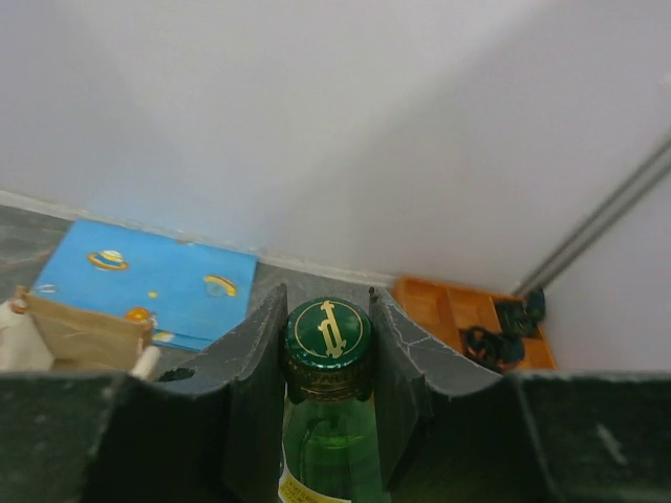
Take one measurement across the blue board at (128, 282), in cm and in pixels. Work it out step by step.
Real size: about 28.4 cm
Endpoints: (46, 265), (246, 308)
Size in the image = sqrt((246 - 46)^2 + (308 - 265)^2) = 205 px
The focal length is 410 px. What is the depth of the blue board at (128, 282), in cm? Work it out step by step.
Distance from the camera = focal length * real size / size in the image = 410 * 28.4 / 205 = 56.8 cm
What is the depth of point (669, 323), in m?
0.502
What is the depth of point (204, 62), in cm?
48.1
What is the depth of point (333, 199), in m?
0.616
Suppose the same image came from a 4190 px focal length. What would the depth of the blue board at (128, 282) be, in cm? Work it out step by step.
Distance from the camera = focal length * real size / size in the image = 4190 * 28.4 / 205 = 580.5 cm
